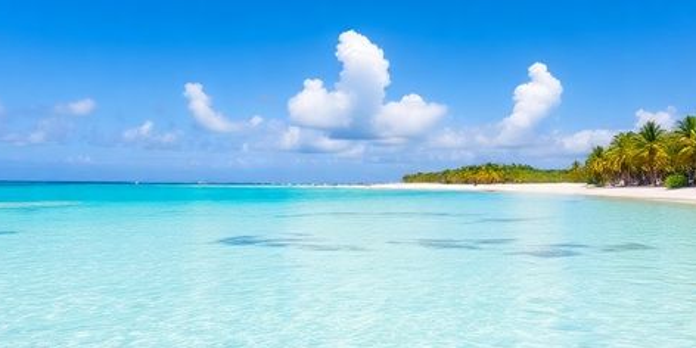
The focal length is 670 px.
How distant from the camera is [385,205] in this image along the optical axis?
54.0 meters

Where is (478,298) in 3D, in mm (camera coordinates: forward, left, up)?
(11282, -2273, -2148)

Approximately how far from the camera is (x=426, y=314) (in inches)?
397

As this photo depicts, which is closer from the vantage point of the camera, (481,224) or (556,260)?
(556,260)

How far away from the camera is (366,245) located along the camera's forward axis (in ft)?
69.5

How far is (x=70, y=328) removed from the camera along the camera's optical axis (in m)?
9.84

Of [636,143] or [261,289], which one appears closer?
[261,289]

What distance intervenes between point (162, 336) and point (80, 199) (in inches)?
2746

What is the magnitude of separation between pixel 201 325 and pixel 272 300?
2.12 meters

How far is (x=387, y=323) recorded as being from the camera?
9564 mm

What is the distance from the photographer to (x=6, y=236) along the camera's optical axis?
26201 mm

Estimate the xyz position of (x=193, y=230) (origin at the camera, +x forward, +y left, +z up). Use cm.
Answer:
(2816, 620, -237)

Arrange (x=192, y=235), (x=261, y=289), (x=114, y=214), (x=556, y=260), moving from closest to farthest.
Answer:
(x=261, y=289) < (x=556, y=260) < (x=192, y=235) < (x=114, y=214)

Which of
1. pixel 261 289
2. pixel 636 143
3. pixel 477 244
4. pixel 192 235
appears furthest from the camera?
pixel 636 143

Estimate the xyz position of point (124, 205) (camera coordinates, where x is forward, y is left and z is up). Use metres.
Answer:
(56.67, 18.00, -2.67)

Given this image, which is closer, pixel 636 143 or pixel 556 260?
pixel 556 260

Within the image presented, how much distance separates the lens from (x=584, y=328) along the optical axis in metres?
8.74

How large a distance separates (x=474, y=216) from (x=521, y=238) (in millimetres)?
14362

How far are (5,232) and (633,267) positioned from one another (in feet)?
80.4

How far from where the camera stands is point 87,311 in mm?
11008

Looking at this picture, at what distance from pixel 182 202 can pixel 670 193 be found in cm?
4498

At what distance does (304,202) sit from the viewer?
6347cm

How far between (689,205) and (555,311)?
38.2 metres
